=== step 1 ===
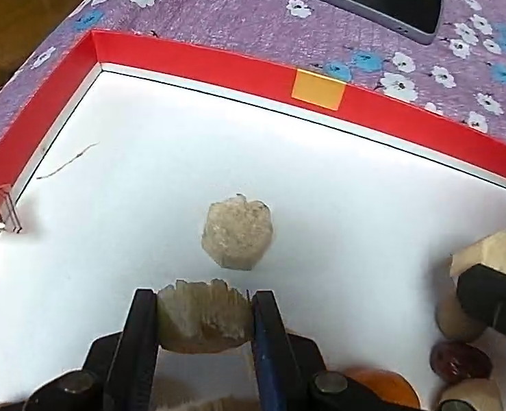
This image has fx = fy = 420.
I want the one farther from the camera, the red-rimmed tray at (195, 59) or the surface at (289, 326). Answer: The red-rimmed tray at (195, 59), I'd say.
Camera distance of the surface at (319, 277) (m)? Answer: About 0.173 m.
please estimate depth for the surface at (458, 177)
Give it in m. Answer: It's about 0.210 m away.
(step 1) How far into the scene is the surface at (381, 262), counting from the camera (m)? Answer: Approximately 0.180 m.
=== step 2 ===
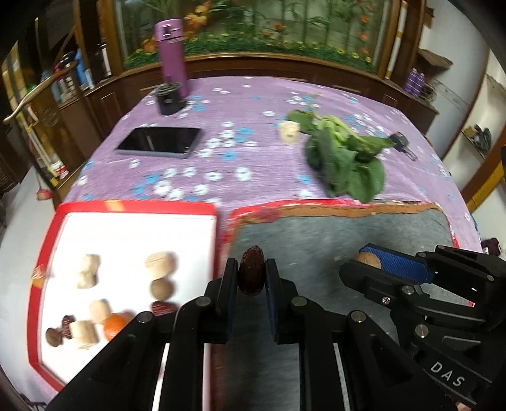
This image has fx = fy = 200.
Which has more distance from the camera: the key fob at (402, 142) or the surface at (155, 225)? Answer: The more distant is the key fob at (402, 142).
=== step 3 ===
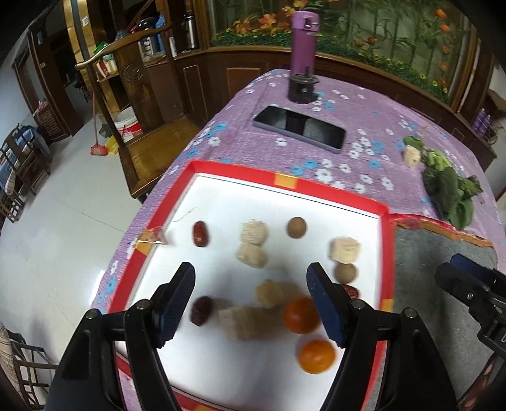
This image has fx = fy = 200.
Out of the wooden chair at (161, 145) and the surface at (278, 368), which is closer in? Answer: The surface at (278, 368), by the look of it.
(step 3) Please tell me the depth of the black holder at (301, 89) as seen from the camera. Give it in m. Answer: Looks like 0.346 m.
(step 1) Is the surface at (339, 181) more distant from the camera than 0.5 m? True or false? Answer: false
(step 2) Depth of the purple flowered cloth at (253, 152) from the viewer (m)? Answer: Its depth is about 0.288 m.
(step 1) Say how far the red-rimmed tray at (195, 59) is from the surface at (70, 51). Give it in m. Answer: Roughly 0.064 m.
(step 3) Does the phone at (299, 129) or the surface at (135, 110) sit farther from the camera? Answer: The surface at (135, 110) sits farther back.
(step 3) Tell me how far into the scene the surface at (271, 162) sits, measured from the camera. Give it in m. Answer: The camera is 0.274 m from the surface at (271, 162).
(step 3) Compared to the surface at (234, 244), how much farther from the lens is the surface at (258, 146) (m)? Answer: Something like 0.090 m.
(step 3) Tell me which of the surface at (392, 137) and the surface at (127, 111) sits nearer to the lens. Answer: The surface at (392, 137), I think.
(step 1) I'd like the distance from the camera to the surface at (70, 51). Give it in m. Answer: Roughly 0.188 m from the viewpoint.
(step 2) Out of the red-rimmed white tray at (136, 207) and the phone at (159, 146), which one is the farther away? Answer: The phone is more distant.
